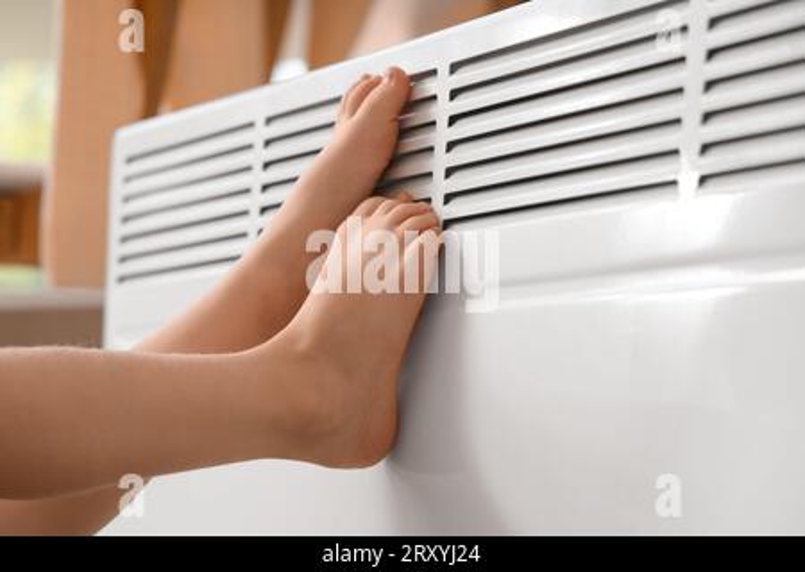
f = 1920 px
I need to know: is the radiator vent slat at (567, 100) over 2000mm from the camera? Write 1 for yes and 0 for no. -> 0
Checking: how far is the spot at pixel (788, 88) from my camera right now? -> 970mm
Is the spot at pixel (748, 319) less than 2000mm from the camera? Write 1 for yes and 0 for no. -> 1
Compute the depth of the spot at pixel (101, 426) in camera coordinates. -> 988mm
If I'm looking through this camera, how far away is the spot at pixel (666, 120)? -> 1030mm
